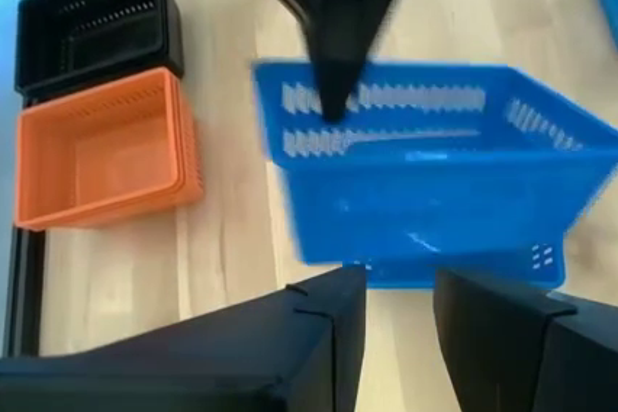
Q: Align with the orange basket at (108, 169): left or right? Tell me briefly.
A: Pretty sure it's left.
Q: Give the depth of the orange basket relative to the camera. Tell me briefly.
A: The depth is 18.3 inches.
